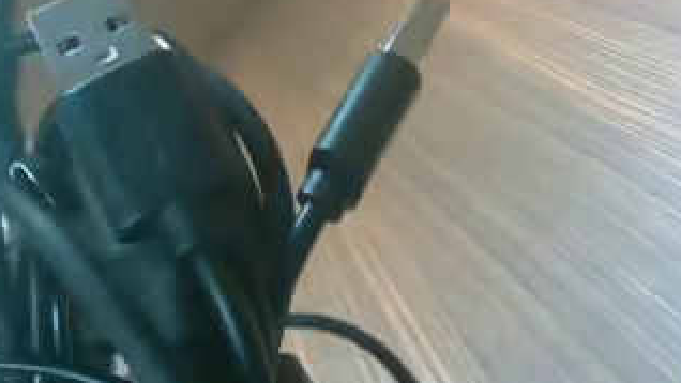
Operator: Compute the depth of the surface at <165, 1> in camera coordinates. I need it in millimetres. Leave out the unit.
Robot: 816
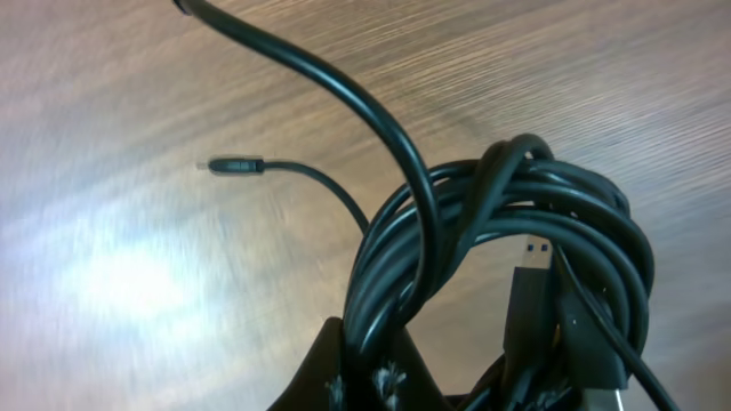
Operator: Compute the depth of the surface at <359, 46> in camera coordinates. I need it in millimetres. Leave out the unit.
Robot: 234
